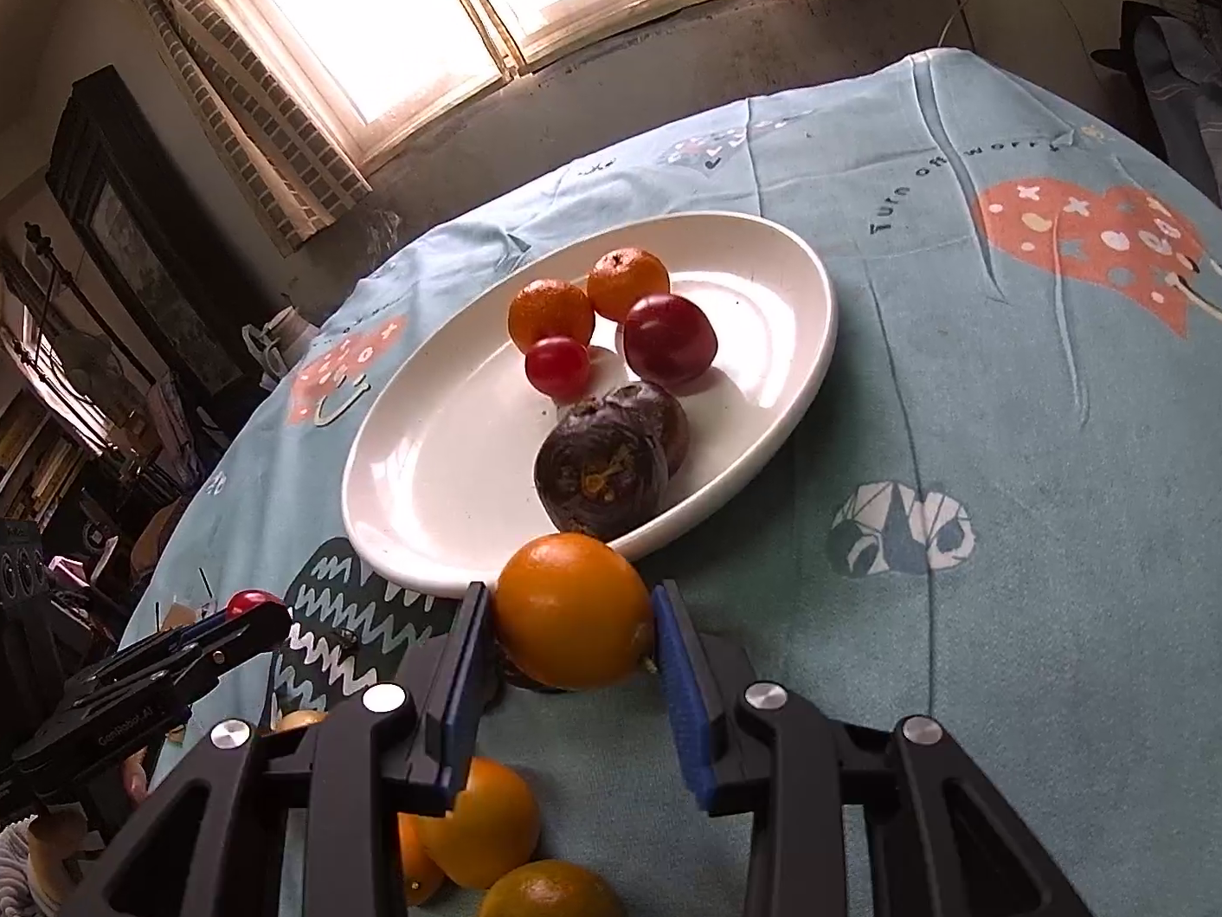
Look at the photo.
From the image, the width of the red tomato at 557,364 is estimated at 1.2 inches.
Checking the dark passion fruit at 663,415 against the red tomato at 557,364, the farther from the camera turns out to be the red tomato.
